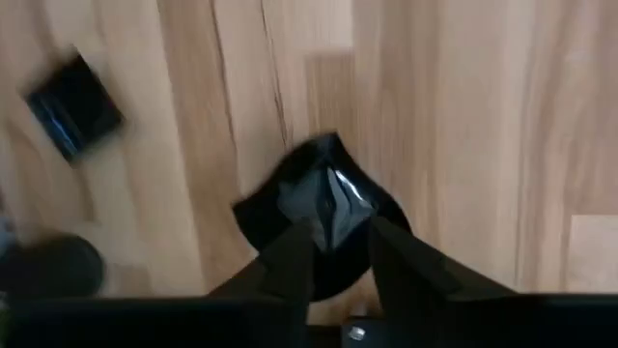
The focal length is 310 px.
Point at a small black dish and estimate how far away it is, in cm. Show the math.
Position in the image: (73, 109)
Edges: (50, 75), (97, 140)
Size in pixels = √((97 - 50)² + (140 - 75)²) = 80 px
Actual size ≈ 6.1 cm
Depth = focal length × actual size / size in pixels = 310 × 6.1 / 80 = 23.6 cm
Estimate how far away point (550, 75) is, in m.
0.180
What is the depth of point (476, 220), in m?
0.206
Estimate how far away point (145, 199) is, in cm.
24.5
